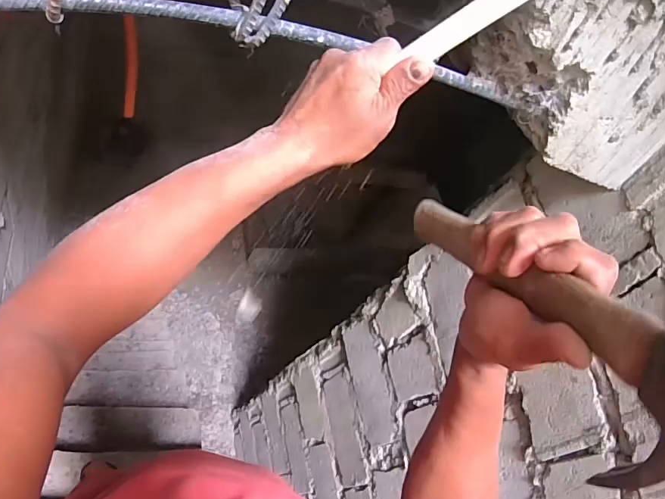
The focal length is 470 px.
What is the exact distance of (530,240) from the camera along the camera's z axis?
253mm

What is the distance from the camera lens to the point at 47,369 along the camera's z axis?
240 mm

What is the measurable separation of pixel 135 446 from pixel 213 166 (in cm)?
158.1

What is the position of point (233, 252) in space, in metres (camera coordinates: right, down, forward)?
(-0.692, 0.021, 3.182)

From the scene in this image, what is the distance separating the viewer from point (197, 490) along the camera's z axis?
302 mm

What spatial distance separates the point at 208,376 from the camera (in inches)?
106.42

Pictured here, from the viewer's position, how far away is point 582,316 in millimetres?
211

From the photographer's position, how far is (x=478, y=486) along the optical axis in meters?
0.35

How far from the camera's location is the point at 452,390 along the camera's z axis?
0.34 m

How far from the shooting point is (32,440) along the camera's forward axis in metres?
0.20

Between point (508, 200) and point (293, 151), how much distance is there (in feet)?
2.41

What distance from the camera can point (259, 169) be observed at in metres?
0.32

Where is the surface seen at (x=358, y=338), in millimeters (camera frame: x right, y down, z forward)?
(88, 282, 1477)

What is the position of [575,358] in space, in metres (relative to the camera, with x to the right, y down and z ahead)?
(0.127, 0.052, 0.209)
